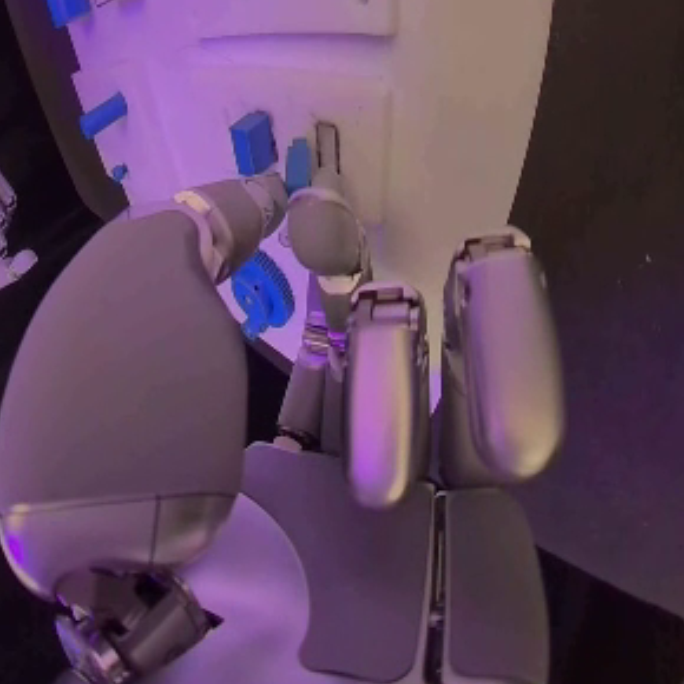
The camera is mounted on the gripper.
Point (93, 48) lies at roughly 16.4 cm from the camera.
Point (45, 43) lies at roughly 20.3 cm from the camera.
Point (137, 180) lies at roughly 24.0 cm from the camera.
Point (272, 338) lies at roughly 29.5 cm from the camera.
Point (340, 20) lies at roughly 8.8 cm from the camera.
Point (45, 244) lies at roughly 67.8 cm from the camera.
